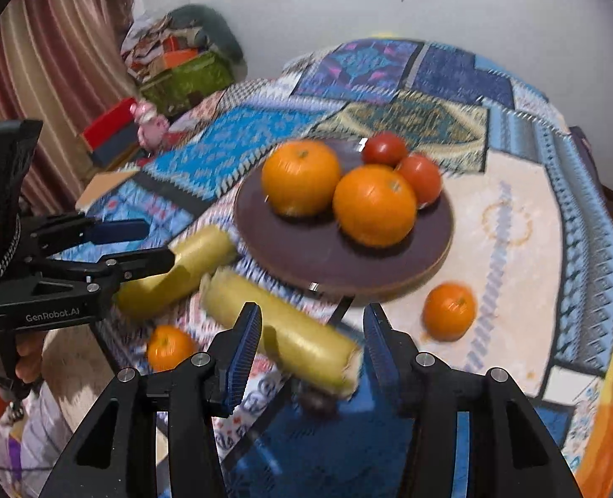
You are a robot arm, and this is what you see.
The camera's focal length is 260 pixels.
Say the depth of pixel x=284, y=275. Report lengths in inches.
I'd estimate 6.8 in.
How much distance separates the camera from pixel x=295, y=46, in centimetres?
113.6 cm or so.
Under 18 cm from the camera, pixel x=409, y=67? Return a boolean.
False
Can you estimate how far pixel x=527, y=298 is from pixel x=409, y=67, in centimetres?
About 45.6 cm, straight-line.
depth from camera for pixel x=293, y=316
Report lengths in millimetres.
Close to 146 mm.
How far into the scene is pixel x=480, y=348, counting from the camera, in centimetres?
Somewhere near 14.0 cm.
